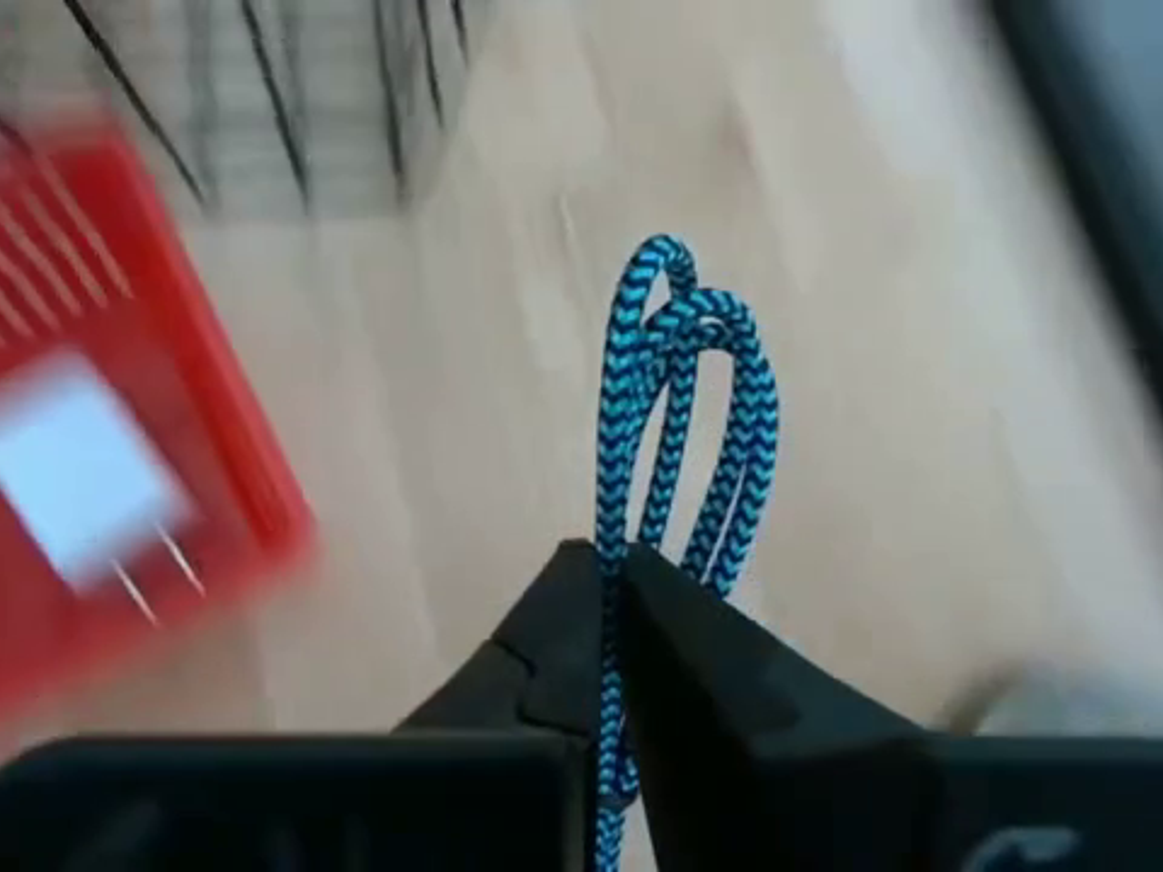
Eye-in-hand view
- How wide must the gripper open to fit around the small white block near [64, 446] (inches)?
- 1.4 in or so.
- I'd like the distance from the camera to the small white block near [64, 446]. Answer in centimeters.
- It's 19.2 cm away.
